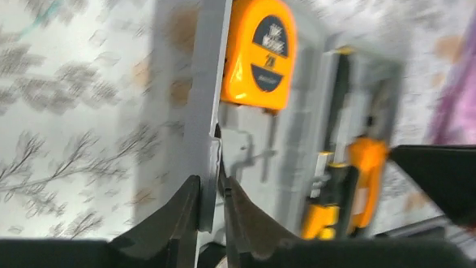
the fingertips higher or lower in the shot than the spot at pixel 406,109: lower
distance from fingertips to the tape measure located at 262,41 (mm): 77
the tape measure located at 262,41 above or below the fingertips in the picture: above
